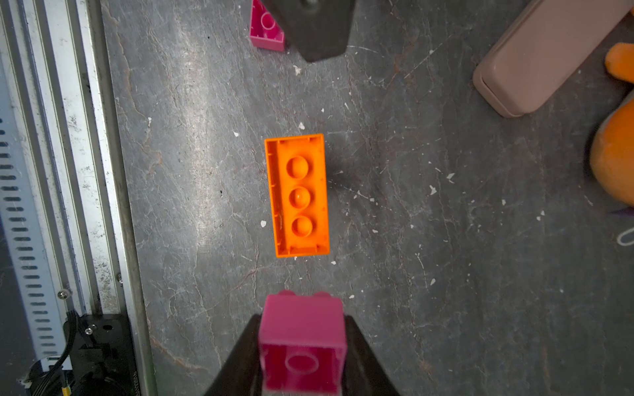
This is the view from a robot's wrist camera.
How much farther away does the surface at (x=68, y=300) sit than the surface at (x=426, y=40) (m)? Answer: 0.038 m
